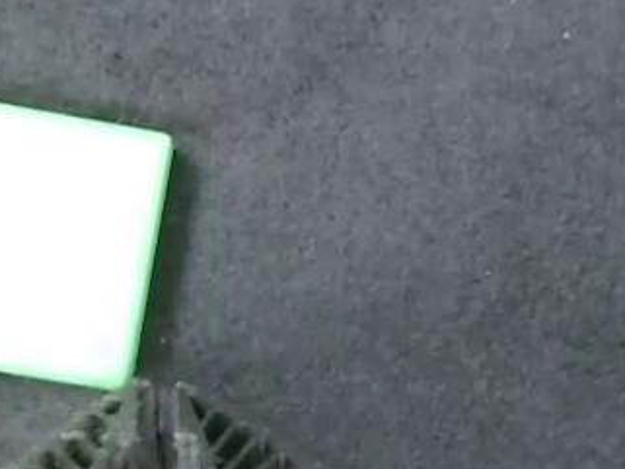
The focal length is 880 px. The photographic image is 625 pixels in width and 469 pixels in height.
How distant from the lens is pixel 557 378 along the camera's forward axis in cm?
13.5

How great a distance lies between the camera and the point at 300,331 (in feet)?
0.430

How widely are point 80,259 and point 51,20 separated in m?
0.037

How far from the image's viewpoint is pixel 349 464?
13.2 centimetres

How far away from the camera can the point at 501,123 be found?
0.135m

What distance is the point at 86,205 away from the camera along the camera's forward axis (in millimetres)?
118

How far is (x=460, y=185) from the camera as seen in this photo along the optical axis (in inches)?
5.27

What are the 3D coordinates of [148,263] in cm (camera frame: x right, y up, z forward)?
(-2.3, -0.4, 12.1)

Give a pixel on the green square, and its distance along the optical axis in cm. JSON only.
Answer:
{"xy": [22, 236], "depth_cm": 11.7}

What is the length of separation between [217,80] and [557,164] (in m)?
0.052

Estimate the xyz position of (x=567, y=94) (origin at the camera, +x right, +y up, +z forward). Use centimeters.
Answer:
(3.7, 2.0, 13.6)

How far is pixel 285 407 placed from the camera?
13.1cm

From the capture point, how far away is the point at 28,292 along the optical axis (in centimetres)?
11.7

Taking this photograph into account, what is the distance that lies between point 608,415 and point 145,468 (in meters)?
0.070

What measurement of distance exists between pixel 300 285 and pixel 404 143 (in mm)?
26
